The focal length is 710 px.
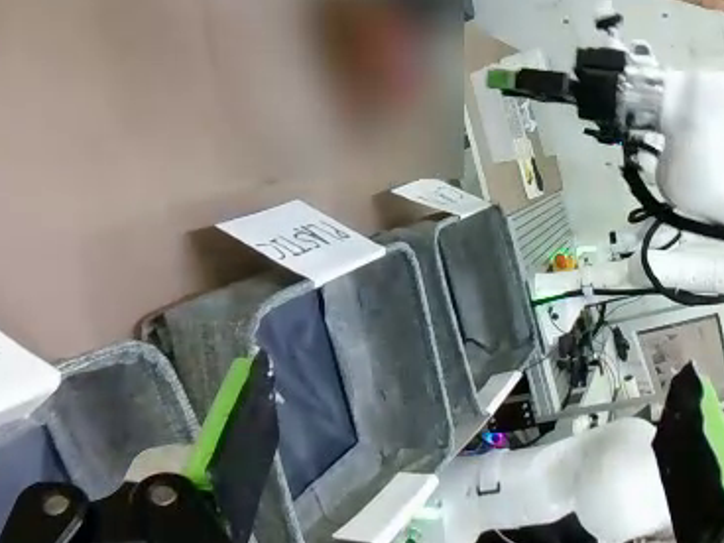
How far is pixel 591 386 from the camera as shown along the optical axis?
8.063ft

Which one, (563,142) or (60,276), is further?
(563,142)

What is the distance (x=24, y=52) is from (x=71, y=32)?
5.2 cm

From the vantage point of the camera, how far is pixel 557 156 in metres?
3.226

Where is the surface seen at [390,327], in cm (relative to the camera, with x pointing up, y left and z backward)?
(-5.7, -2.8, -71.6)

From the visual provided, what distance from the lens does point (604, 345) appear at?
2759 millimetres

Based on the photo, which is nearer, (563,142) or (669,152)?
(669,152)

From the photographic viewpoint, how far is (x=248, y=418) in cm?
13.3

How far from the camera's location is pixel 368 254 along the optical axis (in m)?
0.599

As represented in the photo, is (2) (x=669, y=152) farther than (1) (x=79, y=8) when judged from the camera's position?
Yes

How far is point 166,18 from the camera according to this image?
0.572m

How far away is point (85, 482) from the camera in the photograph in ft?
1.343

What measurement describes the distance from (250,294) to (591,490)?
0.551 metres

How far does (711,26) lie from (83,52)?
129.01 inches

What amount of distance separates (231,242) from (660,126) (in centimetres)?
52.6

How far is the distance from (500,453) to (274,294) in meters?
0.612

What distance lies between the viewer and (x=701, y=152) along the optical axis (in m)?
0.731

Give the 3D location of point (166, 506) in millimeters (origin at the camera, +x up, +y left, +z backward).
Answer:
(-36, 30, -103)

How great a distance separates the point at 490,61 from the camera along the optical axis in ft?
7.352

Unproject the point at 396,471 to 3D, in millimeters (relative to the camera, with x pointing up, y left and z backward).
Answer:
(-197, -32, -685)

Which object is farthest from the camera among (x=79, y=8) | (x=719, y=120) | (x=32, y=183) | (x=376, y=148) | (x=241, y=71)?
(x=376, y=148)

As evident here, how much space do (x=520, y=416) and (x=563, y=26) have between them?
2.070 m

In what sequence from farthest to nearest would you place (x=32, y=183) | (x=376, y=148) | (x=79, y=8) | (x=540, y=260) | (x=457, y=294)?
(x=540, y=260) → (x=457, y=294) → (x=376, y=148) → (x=79, y=8) → (x=32, y=183)
